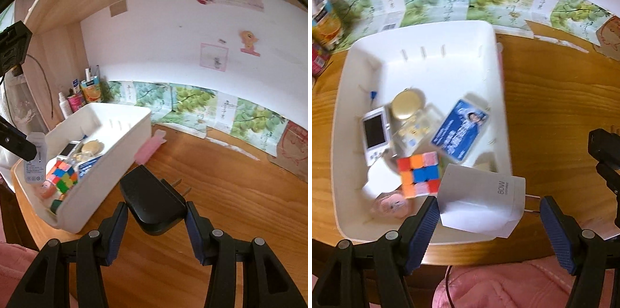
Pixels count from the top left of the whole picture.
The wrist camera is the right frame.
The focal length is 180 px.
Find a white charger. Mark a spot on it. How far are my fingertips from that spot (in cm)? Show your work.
Where the fingertips would meet: pixel (487, 199), depth: about 13.1 cm
White charger: pixel (485, 203), depth: about 11.1 cm
Forward = object depth - fingertip depth = 11.1 - 13.1 = -2.0 cm
Right of the fingertips: about -0.2 cm
Down from the fingertips: about -0.2 cm
Straight-line distance = sqrt(forward^2 + right^2 + down^2) = sqrt((-2.0)^2 + (-0.2)^2 + (-0.2)^2) = 2.0 cm
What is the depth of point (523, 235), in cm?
28.3
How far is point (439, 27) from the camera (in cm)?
22.5
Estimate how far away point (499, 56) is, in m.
0.290
